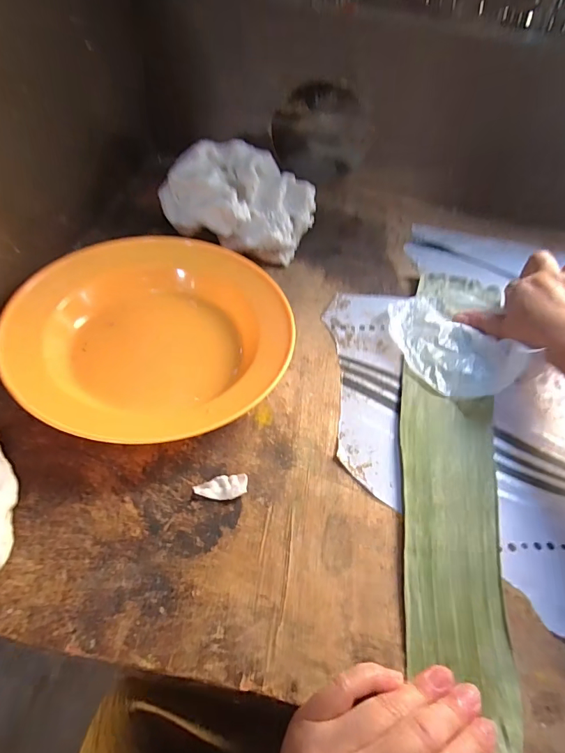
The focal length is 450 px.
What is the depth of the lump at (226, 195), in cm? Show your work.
Opposite edges: (168, 171), (314, 221)
True size ~ 16.3 cm
Size in pixels = sqrt((314 - 168)**2 + (221 - 171)**2) = 154 px
Distance from the camera = focal length * true size / size in pixels = 450 * 16.3 / 154 = 47.6 cm
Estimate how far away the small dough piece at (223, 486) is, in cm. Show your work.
Opposite edges: (192, 490), (247, 486)
True size ~ 3.8 cm
Size in pixels = sqrt((247 - 192)**2 + (490 - 486)**2) = 55 px
Distance from the camera = focal length * true size / size in pixels = 450 * 3.8 / 55 = 31.1 cm
